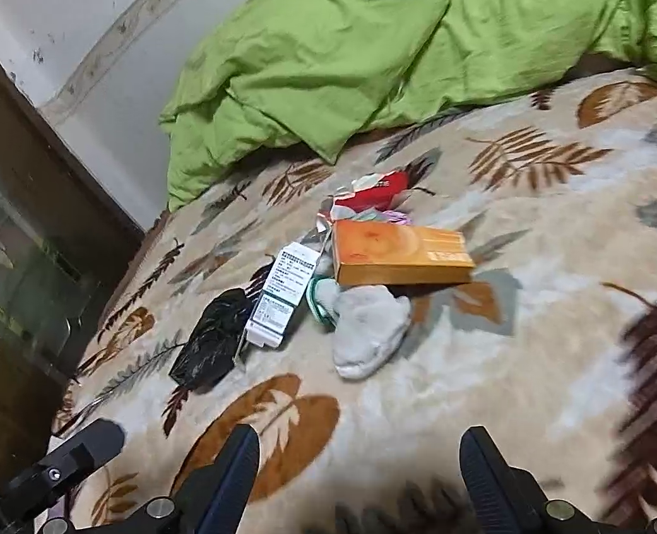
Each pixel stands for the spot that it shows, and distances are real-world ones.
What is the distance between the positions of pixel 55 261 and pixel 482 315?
1117 millimetres

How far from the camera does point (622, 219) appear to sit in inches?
9.42

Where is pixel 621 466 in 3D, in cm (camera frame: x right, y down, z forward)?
(14.4, 9.2, 12.9)

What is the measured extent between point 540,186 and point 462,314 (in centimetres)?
16.0

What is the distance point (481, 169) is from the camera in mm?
384

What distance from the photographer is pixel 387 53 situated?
20.18 inches

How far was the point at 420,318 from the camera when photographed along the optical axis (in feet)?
0.925

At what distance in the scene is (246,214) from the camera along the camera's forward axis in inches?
23.54

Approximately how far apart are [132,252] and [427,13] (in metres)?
1.080

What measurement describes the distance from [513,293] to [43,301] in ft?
3.614

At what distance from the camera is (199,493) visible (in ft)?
0.253

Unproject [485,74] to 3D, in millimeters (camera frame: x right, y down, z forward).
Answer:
(220, -294, 489)

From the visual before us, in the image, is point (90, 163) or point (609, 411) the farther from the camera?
point (90, 163)

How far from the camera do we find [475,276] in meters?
0.283

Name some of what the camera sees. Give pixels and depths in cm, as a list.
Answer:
- grey sock (369, 335): 25.0 cm
- orange box (404, 256): 26.5 cm
- black bag (211, 338): 34.4 cm
- white packet (284, 291): 32.6 cm
- red wrapper (378, 190): 35.0 cm

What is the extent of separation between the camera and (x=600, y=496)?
0.414ft

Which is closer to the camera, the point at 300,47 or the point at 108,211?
the point at 300,47

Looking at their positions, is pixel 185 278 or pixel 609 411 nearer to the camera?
pixel 609 411
